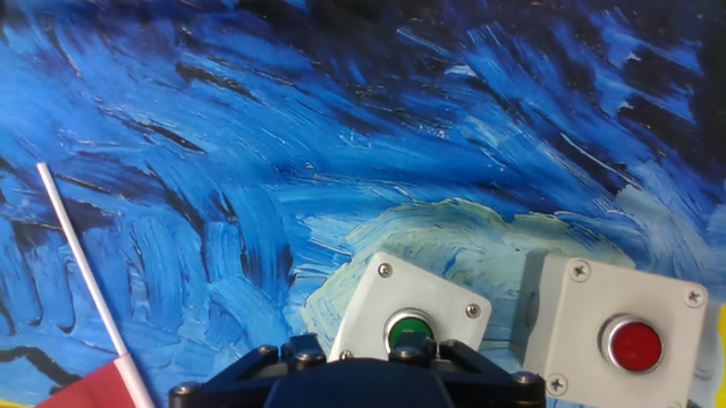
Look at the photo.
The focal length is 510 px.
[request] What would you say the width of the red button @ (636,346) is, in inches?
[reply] 1.0 in
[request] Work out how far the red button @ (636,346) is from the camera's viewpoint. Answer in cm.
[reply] 24.8 cm
